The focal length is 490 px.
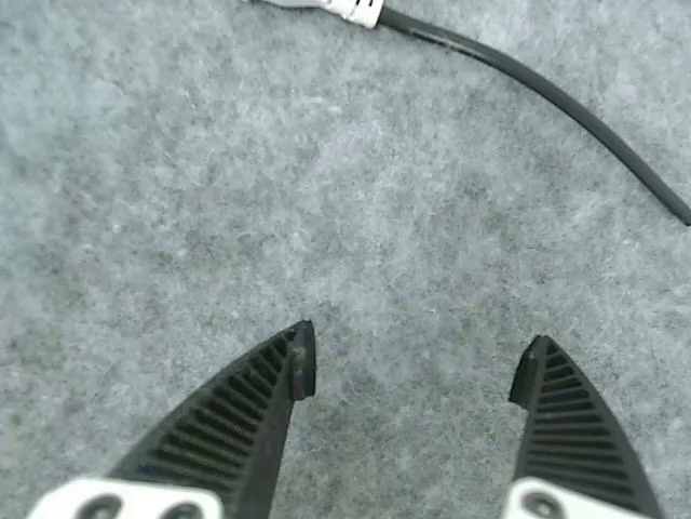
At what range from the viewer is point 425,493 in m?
0.139

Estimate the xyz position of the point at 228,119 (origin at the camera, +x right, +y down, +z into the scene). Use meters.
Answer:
(-0.033, -0.036, 0.126)

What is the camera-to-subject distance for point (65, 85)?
0.117 meters

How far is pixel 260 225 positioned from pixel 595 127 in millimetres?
108

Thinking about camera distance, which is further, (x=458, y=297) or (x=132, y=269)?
(x=458, y=297)

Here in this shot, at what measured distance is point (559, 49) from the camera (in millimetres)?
150

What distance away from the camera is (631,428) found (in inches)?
6.18

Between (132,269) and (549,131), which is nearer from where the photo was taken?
(132,269)

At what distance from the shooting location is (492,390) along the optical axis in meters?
0.144

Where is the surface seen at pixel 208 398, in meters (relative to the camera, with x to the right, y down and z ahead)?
(-0.027, 0.025, 0.088)

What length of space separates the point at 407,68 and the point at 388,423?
3.93 inches

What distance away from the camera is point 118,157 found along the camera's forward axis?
0.392 feet

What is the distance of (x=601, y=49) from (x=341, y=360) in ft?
0.414

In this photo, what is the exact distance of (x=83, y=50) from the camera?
0.118 meters

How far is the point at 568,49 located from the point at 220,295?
0.128 meters

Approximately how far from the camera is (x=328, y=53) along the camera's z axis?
13.3cm

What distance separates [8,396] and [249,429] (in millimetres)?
67

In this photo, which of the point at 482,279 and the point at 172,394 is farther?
the point at 482,279

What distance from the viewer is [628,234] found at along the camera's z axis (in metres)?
0.157

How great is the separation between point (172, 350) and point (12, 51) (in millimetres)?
80

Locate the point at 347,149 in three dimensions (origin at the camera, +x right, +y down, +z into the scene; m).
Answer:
(-0.003, -0.030, 0.134)
